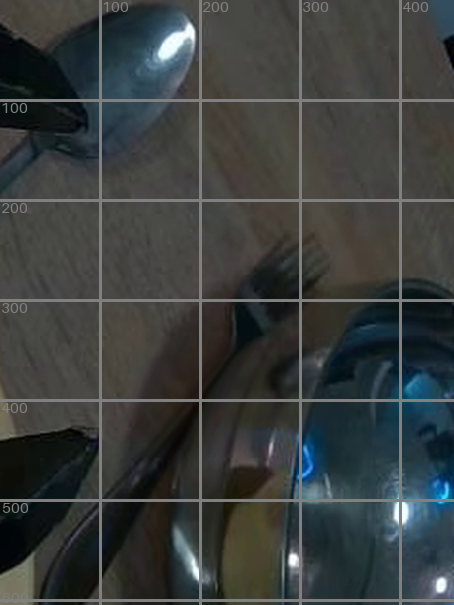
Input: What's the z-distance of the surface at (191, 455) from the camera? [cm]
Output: 23.5 cm
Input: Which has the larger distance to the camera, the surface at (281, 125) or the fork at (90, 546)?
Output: the surface at (281, 125)
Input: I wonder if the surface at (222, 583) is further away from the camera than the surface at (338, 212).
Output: no
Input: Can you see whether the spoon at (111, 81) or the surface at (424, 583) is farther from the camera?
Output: the surface at (424, 583)
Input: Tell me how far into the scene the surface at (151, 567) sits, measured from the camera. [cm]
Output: 24.7 cm
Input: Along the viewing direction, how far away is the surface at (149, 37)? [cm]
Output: 23.3 cm
